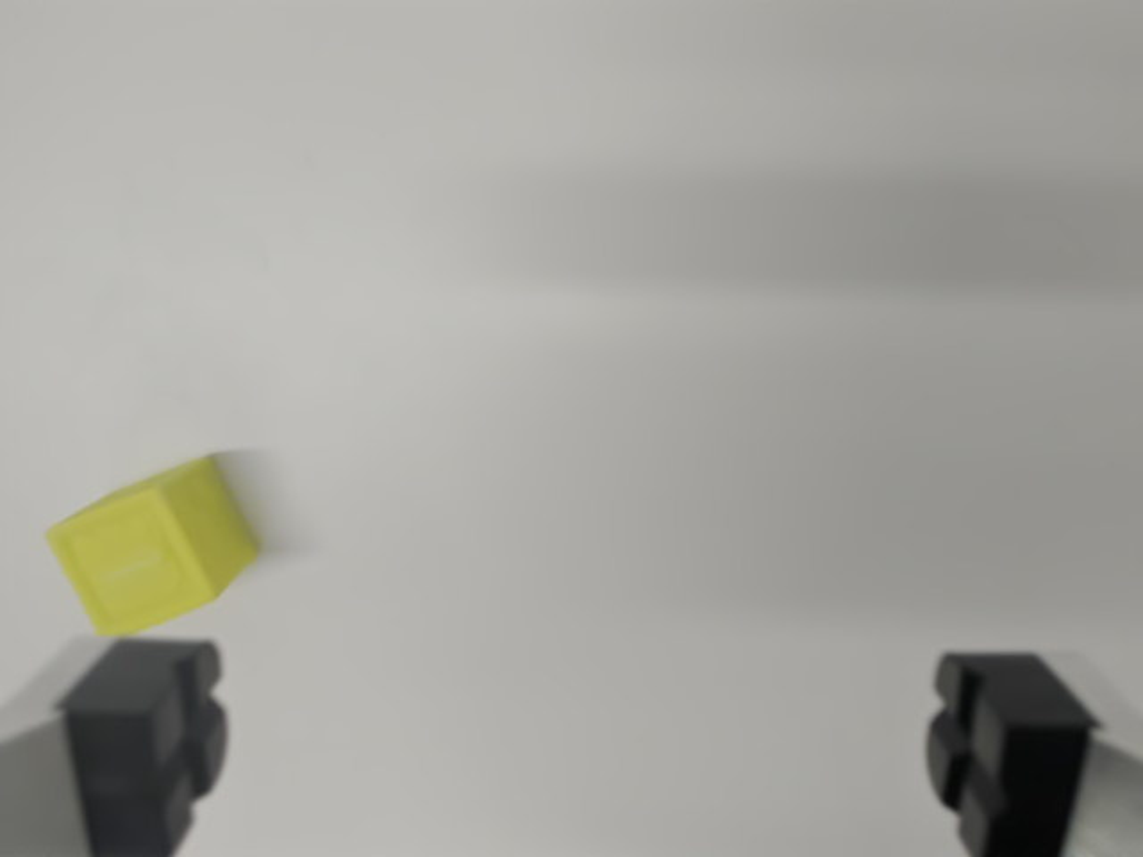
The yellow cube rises five centimetres from the table.
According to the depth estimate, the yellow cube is thirty-eight centimetres from the camera.
